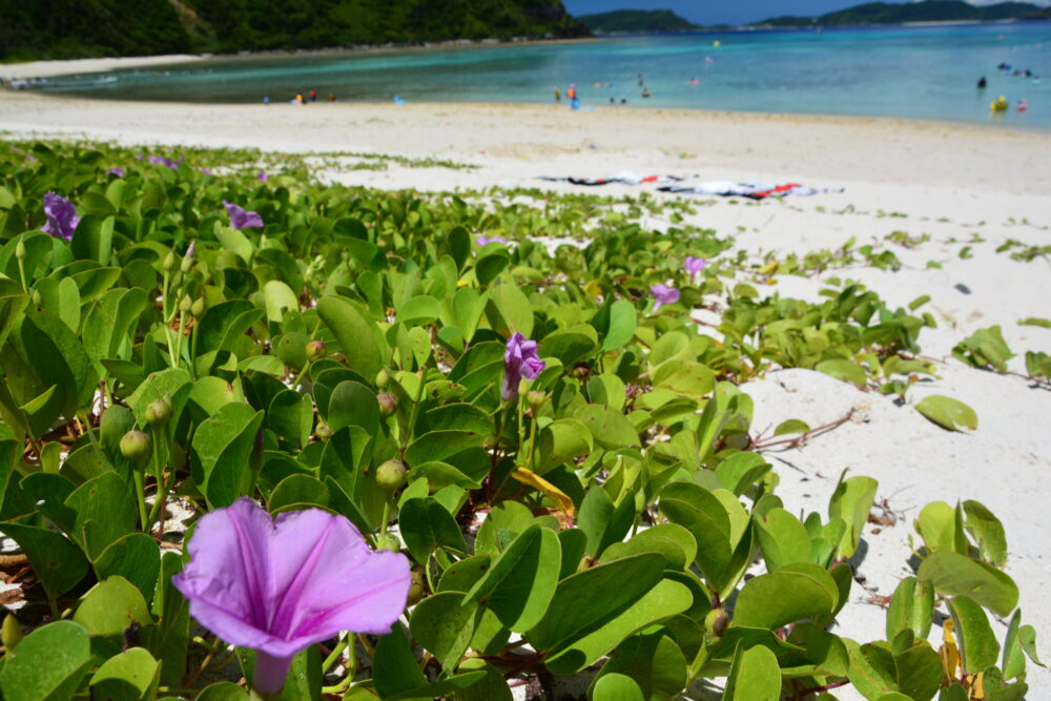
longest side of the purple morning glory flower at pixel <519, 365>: 3.9 centimeters.
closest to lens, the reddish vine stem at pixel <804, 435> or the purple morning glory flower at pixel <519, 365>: The purple morning glory flower.
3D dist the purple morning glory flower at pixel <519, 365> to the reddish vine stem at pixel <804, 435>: 33.0 centimeters.
